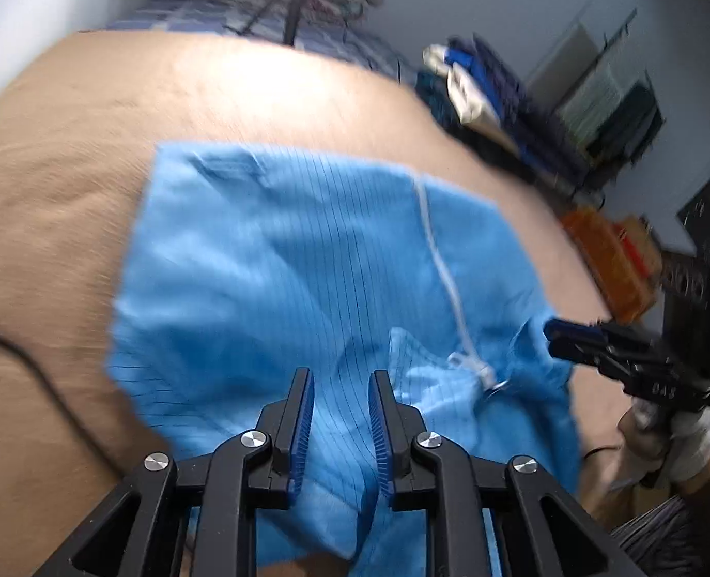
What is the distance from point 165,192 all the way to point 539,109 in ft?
1.927

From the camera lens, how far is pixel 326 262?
0.184 m

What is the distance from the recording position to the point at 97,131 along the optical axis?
18.4cm

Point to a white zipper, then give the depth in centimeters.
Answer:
(442, 261), 23.5 centimeters

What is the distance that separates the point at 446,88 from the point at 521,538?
68.7 centimetres

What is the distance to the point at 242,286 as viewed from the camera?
145 millimetres

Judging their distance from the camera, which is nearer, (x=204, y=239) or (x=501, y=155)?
(x=204, y=239)

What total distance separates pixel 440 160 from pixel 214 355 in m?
0.435

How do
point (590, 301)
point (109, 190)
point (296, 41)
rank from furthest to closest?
point (296, 41) > point (590, 301) > point (109, 190)

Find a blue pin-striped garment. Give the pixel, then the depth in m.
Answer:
[287, 261], 0.173 m

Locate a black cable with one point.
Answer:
(26,357)

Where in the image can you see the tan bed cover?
[39,205]

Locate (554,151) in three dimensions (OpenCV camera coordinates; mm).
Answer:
(390, -269, 491)

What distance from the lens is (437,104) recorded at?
565mm

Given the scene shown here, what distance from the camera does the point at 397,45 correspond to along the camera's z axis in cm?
138.7

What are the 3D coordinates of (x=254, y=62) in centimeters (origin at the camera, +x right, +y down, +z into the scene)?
(-14.8, -35.0, 38.3)

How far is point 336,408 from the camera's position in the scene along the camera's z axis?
148mm

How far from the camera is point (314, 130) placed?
0.325 m

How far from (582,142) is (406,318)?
8.545ft

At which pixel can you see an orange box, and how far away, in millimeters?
[607,261], 1405 millimeters

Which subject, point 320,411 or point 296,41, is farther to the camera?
point 296,41

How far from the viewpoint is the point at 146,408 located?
0.350 feet
